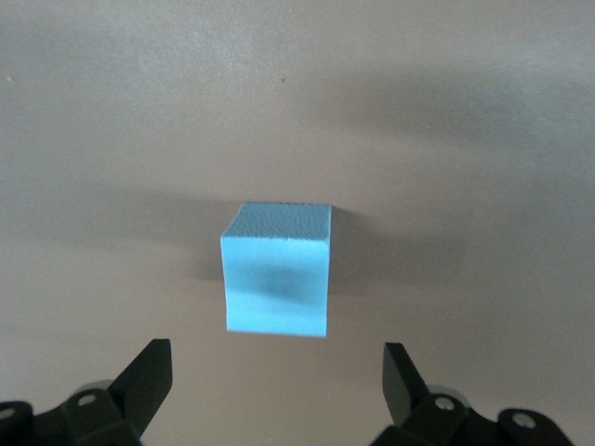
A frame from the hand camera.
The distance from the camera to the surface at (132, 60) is 0.21 m.
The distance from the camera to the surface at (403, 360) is 0.13 m.
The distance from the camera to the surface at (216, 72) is 0.20 m.
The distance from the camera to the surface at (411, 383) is 0.12 m.
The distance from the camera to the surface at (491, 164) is 0.21 m.
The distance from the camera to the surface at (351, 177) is 0.22 m.
